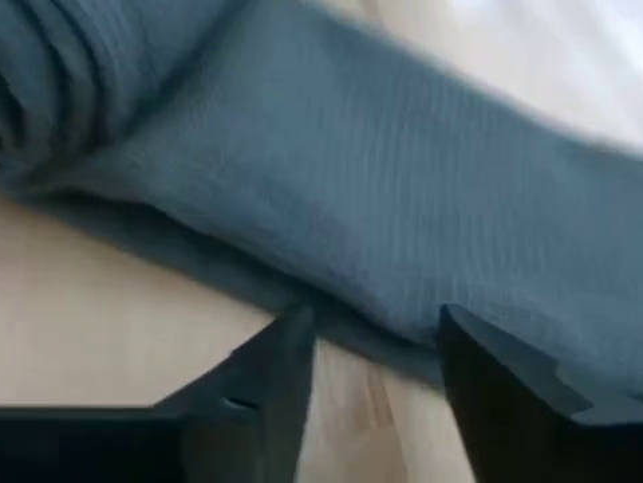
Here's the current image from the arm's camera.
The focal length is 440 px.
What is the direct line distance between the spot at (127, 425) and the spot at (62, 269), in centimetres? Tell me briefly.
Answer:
roughly 8.9 cm
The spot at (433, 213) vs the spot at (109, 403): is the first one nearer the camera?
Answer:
No.
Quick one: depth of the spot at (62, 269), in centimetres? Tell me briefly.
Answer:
Somewhere near 11.0 cm.
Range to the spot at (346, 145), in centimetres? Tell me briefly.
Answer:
Roughly 14.5 cm.
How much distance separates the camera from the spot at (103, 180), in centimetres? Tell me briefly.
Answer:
Somewhere near 11.0 cm.
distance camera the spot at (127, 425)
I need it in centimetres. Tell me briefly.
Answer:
Roughly 3.6 cm from the viewpoint.
